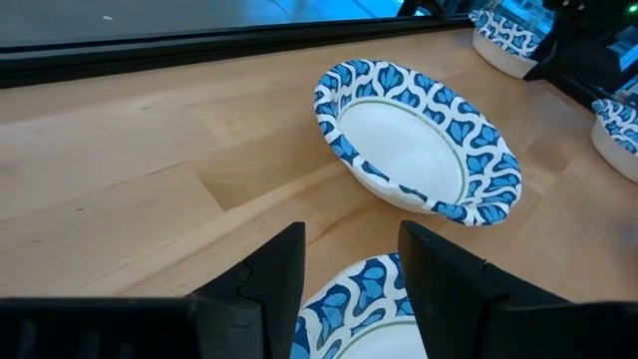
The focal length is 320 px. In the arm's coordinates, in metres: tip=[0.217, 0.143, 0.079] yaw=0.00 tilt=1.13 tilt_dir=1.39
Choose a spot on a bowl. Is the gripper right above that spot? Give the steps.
Bowl: at (422, 149)
Where the gripper would land: (310, 291)
Offset right in the image ≈ 0.115 m
Offset up in the image ≈ 0.168 m
Image right, in the arm's axes = (cos(yaw), sin(yaw)) = (cos(0.00), sin(0.00)) = (1.000, 0.000)
Image up, in the arm's axes = (-sin(yaw), cos(yaw)) = (0.000, 1.000)
Move = offset right × image right + offset up × image up = 0.115 × (1.000, 0.000) + 0.168 × (0.000, 1.000) = (0.115, 0.168) m
Goal = tip + move = (0.217, 0.143) + (0.115, 0.168) = (0.332, 0.311) m
Distance to move = √(0.115² + 0.168²) = 0.204 m
Lined up (within 0.02 m)? 0.204 ≥ 0.02, so no
